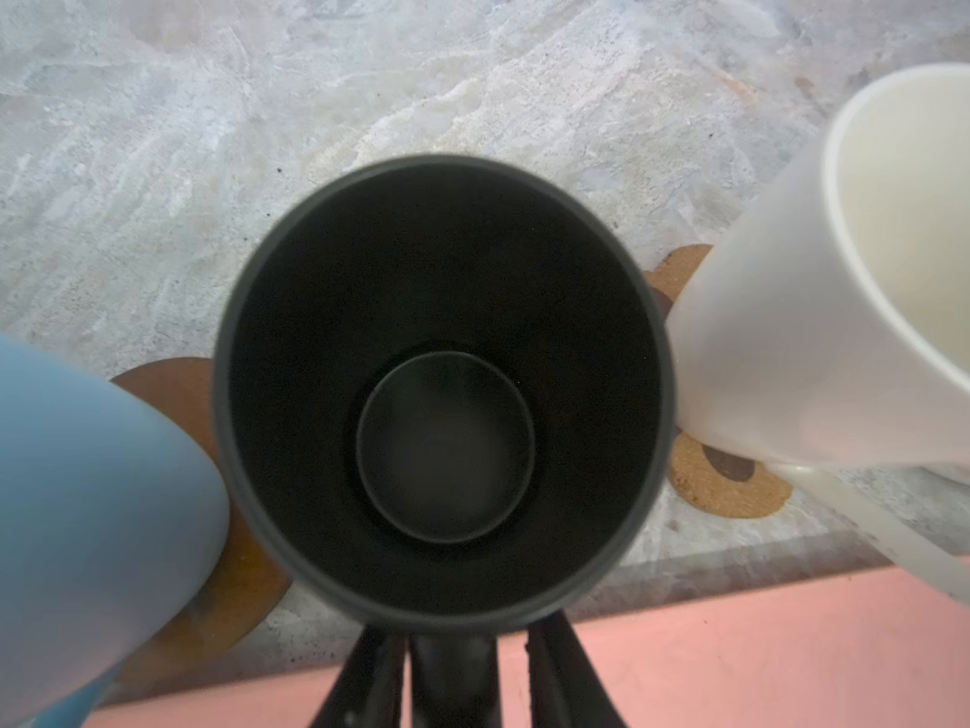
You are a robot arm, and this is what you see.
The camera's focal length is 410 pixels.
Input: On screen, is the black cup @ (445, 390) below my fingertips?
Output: No
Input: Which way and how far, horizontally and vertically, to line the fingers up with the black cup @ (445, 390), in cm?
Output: Left: 0.3 centimetres / up: 2.2 centimetres
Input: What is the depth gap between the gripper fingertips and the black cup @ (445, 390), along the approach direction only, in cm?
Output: 5.8 centimetres
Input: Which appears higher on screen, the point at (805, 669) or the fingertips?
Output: The fingertips
